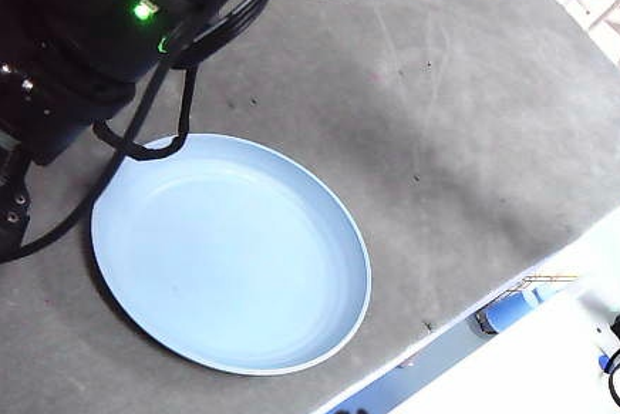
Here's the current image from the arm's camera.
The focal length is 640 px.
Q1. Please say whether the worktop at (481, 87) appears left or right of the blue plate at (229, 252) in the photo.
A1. right

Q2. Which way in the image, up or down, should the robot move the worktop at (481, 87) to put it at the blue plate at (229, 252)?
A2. down

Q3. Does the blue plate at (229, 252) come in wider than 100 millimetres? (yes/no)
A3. Yes

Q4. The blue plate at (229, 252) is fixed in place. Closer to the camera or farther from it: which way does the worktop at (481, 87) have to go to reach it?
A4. closer

